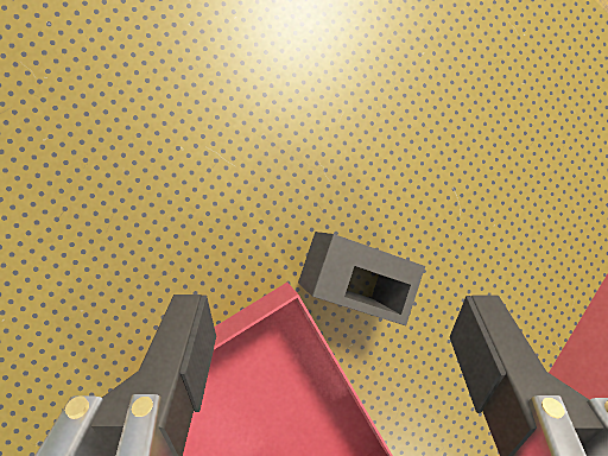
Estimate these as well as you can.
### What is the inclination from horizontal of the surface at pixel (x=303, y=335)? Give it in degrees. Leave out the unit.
0

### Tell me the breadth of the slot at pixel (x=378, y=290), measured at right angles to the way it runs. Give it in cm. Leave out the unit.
2.8

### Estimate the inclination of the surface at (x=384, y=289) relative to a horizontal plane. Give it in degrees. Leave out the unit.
90

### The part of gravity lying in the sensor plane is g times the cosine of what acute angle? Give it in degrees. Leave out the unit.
79

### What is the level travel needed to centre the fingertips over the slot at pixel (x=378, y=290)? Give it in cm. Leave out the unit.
9.7

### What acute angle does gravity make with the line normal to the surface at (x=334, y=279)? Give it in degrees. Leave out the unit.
0

